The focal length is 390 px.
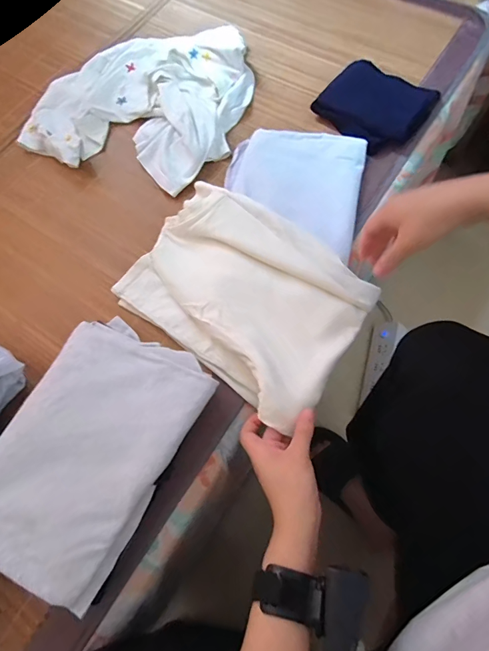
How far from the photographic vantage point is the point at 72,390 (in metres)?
0.41

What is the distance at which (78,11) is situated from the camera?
757 mm

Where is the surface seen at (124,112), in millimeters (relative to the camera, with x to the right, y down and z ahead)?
(-203, -359, 650)

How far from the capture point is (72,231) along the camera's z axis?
59.2 centimetres

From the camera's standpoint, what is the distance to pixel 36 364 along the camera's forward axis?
1.657ft

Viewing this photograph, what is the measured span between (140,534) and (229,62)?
2.355ft

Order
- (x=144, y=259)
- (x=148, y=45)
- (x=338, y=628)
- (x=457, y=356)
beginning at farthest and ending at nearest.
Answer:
(x=148, y=45)
(x=144, y=259)
(x=457, y=356)
(x=338, y=628)

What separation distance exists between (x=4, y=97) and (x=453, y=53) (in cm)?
77.6

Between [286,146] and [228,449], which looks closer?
[228,449]

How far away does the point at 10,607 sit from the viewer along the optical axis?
0.41 metres

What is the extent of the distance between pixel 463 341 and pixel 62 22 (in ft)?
2.97

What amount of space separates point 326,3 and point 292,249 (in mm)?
568

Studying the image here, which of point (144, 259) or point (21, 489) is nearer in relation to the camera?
point (21, 489)

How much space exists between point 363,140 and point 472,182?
295mm

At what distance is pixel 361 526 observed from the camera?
0.68 meters

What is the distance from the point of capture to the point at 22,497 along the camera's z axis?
382mm

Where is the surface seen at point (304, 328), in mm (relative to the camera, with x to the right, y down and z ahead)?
(74, 4, 482)

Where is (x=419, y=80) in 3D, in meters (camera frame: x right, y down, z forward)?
(0.288, -0.403, 0.636)

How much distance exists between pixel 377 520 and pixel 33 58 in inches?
40.78

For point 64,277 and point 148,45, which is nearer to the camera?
point 64,277

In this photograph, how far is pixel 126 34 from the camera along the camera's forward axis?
2.446 ft

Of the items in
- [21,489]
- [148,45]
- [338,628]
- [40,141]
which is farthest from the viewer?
[148,45]

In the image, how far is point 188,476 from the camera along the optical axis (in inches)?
17.77
